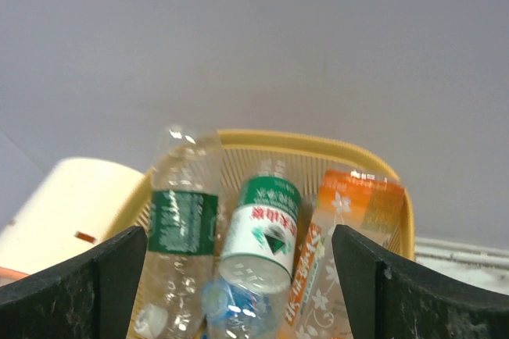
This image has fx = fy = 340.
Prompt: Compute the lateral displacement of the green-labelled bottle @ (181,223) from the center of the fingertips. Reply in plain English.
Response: Seen from the wrist camera, the green-labelled bottle @ (181,223) is offset from the fingertips by 5.3 centimetres to the left.

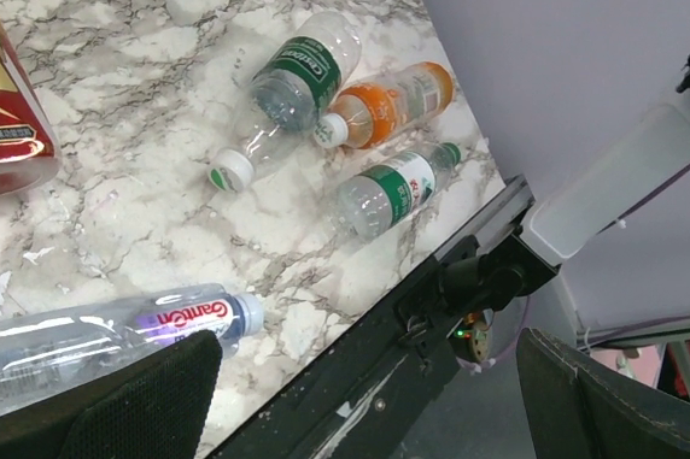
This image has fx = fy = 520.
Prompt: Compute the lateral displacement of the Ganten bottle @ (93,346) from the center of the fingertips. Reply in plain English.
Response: Seen from the wrist camera, the Ganten bottle @ (93,346) is offset from the fingertips by 17.2 centimetres to the left.

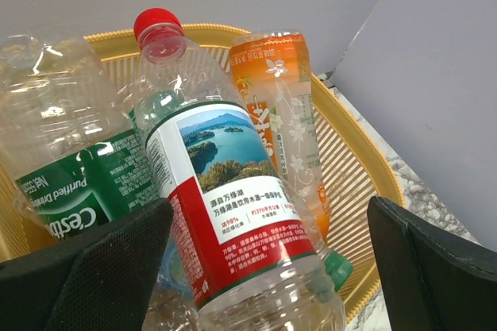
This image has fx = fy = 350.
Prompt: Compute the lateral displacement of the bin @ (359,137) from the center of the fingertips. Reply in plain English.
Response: Seen from the wrist camera, the bin @ (359,137) is offset from the fingertips by 7.0 centimetres to the right.

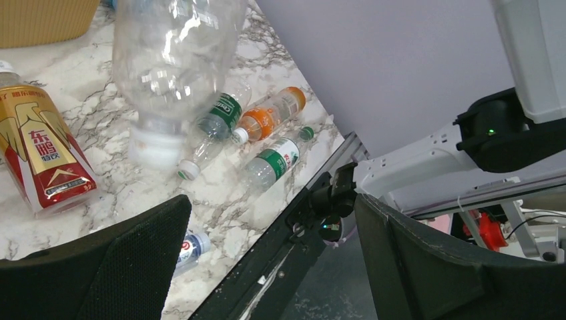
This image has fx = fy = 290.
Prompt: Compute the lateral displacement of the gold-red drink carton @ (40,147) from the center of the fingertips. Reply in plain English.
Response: Seen from the wrist camera, the gold-red drink carton @ (40,147) is offset from the fingertips by 25.5 centimetres to the left.

